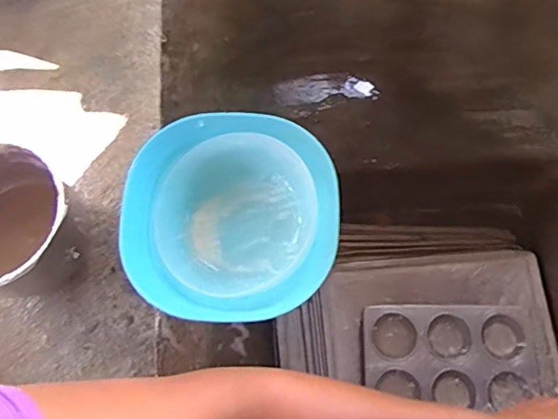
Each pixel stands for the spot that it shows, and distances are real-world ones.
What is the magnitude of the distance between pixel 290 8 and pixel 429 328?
48.6cm

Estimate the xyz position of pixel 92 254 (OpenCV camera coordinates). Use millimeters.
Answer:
(-457, 112, 1306)

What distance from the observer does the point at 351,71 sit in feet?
2.33

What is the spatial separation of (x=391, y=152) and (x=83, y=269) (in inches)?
35.86

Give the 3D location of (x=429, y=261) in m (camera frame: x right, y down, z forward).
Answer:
(0.227, 0.078, 0.773)

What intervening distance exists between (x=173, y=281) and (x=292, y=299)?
5.30 inches

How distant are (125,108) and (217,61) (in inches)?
32.38

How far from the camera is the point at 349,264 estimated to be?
0.76 metres

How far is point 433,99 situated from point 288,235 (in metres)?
0.28

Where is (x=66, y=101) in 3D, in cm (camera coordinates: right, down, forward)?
(-58.6, -29.8, 147.5)

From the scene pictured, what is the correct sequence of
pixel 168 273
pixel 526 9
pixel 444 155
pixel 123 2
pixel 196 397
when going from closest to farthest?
pixel 196 397
pixel 168 273
pixel 444 155
pixel 526 9
pixel 123 2

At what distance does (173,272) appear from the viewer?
586 mm

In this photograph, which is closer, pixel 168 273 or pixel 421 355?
pixel 168 273

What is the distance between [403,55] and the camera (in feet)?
2.36

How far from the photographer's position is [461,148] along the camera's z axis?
2.150 ft

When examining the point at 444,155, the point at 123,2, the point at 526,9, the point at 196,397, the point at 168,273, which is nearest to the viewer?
the point at 196,397

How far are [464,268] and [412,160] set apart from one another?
0.674 feet

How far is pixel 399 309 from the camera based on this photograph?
2.375ft

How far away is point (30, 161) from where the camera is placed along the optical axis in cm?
120.1

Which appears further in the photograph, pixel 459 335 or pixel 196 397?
pixel 459 335

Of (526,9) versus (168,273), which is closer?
(168,273)

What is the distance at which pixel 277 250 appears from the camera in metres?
0.60

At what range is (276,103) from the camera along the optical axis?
2.288 feet
